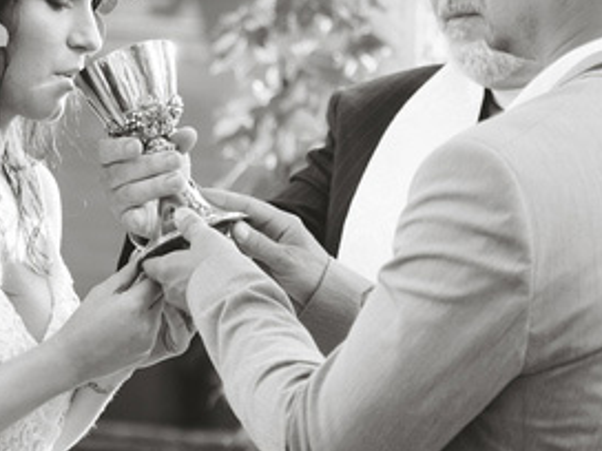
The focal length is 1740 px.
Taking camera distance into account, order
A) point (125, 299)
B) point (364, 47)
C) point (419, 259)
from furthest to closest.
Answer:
point (364, 47)
point (125, 299)
point (419, 259)

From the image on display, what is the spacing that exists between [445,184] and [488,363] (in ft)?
0.68

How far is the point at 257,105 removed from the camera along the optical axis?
219 inches

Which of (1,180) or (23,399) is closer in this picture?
(23,399)

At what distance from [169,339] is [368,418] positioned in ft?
2.86

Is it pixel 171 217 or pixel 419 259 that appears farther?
pixel 171 217

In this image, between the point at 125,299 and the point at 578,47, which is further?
the point at 125,299

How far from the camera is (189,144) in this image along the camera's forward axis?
2.85 m

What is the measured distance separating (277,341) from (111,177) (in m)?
0.70

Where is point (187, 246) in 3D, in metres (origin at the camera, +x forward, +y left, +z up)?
(2.50, 0.16, -0.03)

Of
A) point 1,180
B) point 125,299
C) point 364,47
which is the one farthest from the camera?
point 364,47

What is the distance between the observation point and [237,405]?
211 cm

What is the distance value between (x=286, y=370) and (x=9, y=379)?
0.70 m

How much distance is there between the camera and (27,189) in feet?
10.5

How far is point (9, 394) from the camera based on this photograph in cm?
264

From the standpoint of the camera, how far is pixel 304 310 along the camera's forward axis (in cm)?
289

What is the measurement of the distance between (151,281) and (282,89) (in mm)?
2934

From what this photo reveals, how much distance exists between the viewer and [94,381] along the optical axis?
282 cm

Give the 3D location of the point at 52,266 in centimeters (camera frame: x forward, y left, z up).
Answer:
(317, 46, -8)

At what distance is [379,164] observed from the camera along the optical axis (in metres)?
3.30

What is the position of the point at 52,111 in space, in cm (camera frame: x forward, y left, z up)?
(298, 43, 20)

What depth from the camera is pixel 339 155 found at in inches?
136

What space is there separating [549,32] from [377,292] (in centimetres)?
41
